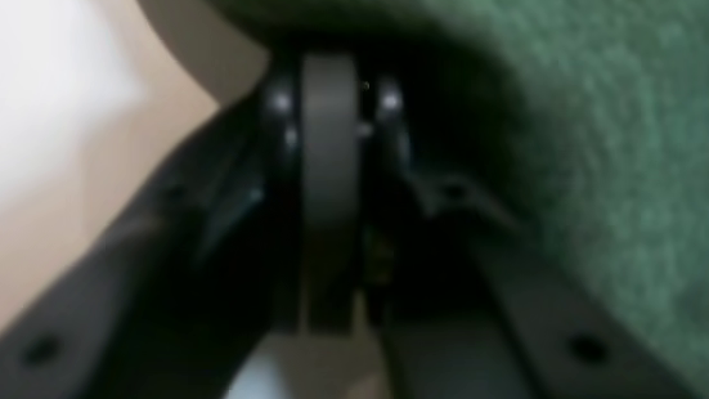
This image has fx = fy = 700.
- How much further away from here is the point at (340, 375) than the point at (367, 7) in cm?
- 3.4 cm
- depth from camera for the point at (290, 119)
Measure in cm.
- 9.8 cm
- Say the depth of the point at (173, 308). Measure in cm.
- 7.5 cm
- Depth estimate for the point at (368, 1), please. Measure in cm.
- 10.0 cm
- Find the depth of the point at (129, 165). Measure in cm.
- 11.2 cm
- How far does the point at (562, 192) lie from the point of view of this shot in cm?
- 11.6 cm
